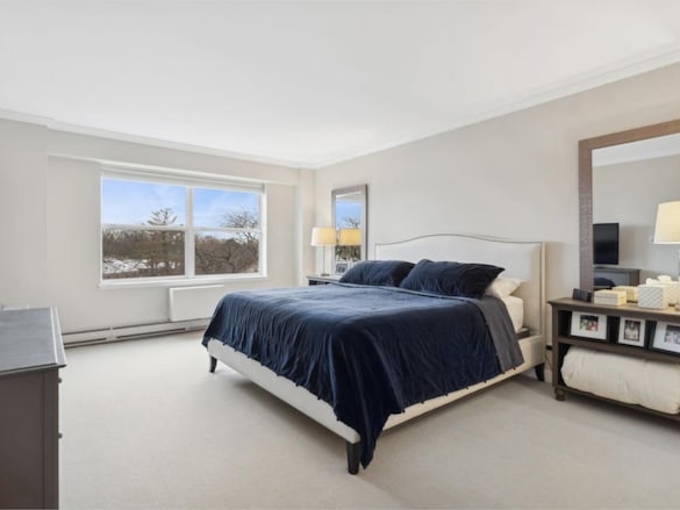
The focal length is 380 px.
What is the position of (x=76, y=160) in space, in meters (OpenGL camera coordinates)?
(-2.97, 1.06, -4.32)

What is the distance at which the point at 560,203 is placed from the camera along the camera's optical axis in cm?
312

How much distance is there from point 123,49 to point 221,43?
662 millimetres

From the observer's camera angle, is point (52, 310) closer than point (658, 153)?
Yes

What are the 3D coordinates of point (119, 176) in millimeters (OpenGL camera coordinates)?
(-2665, 955, -4628)

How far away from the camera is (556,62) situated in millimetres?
2674

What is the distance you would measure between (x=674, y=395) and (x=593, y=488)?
95cm

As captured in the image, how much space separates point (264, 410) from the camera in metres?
2.66

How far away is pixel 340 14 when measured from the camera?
84.2 inches

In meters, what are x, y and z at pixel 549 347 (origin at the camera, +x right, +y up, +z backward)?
(1.76, -0.78, -3.17)

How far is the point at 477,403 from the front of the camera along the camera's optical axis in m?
2.75

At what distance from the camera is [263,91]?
10.4ft

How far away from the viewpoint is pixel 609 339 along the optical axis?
8.55ft

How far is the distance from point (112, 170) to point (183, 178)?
32.0 inches

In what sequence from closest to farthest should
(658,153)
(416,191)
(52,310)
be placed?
1. (52,310)
2. (658,153)
3. (416,191)

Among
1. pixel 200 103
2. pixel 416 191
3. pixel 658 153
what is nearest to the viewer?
pixel 658 153

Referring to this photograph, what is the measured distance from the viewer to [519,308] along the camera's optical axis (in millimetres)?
3122

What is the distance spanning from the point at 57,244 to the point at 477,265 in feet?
14.4

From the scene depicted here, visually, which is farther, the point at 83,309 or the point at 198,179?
the point at 198,179

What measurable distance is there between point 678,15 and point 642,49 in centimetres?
36

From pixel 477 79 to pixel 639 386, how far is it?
2.42m

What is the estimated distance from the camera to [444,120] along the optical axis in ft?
12.8
